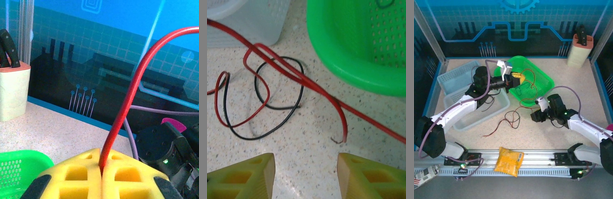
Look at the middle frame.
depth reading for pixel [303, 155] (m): 0.186
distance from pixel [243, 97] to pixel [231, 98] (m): 0.024
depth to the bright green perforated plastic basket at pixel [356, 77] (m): 0.092
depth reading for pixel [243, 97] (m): 0.244
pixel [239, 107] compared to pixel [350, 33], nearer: pixel [350, 33]
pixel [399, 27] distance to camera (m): 0.188
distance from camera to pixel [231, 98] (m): 0.252
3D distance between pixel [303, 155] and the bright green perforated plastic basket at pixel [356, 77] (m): 0.125
